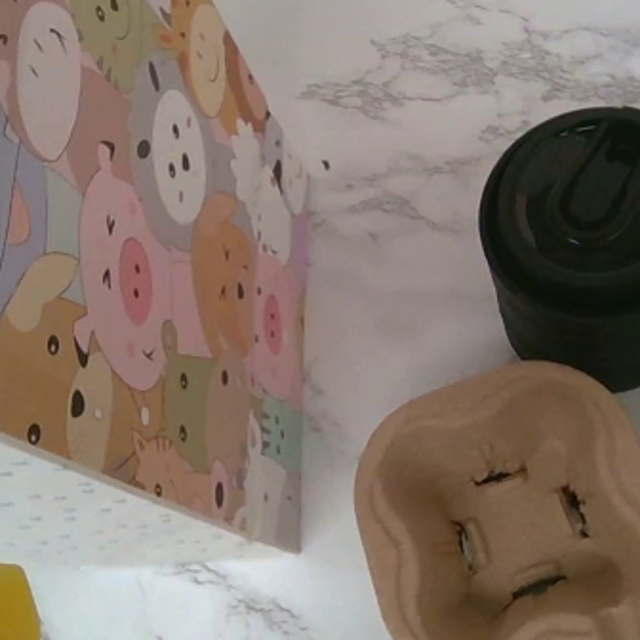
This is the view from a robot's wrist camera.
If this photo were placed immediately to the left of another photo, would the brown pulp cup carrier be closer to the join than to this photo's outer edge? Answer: Yes
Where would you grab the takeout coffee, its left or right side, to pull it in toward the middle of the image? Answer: Left
